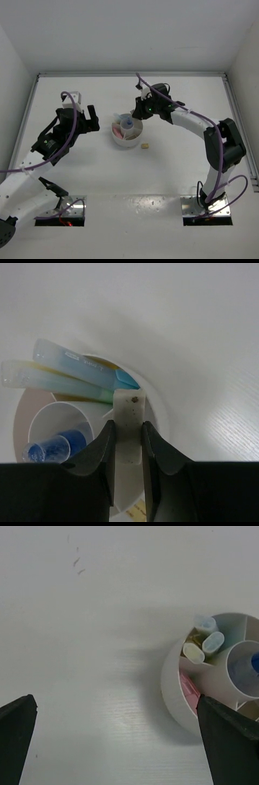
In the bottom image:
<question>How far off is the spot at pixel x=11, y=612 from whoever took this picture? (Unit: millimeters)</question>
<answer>382 millimeters</answer>
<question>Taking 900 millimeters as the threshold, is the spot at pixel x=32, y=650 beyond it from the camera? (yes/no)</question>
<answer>no</answer>
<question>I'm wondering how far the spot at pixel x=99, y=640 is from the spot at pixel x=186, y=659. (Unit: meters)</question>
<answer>0.137 meters</answer>
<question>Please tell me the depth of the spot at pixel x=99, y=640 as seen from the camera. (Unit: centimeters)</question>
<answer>39.2 centimeters</answer>
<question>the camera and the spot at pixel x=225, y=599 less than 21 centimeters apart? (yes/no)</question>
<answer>no</answer>
